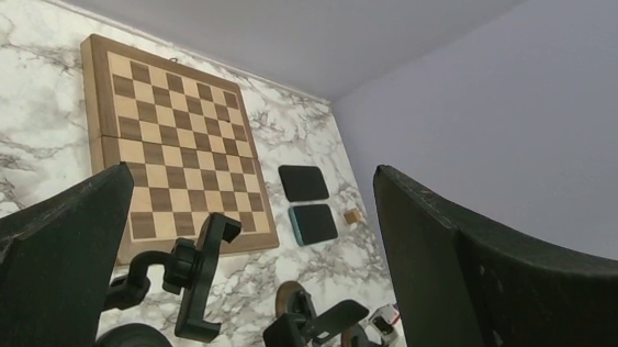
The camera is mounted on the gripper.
<question>Is the brown wooden chessboard at (178, 144) still farther away than 400 millimeters along the line the tool tip is pointing? Return JSON.</question>
<answer>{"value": false}</answer>
<question>How should I move, left or right, to get my gripper in line with the brown wooden chessboard at (178, 144)? Return JSON.</question>
<answer>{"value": "left"}</answer>
